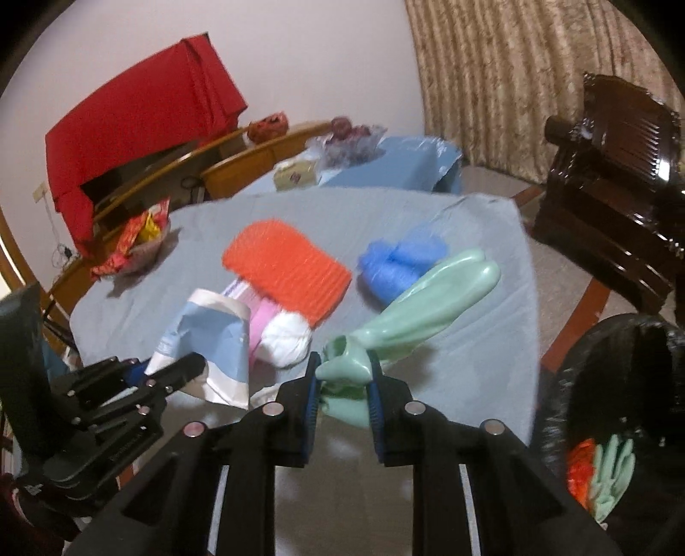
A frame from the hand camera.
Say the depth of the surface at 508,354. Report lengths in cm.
The surface at 508,354 is at a depth of 19.7 cm.

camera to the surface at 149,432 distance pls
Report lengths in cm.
The estimated depth of the surface at 149,432 from the camera is 9.4 cm.

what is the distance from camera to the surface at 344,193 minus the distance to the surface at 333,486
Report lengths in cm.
Compared with the surface at 333,486, the surface at 344,193 is farther from the lens by 38.5 cm.

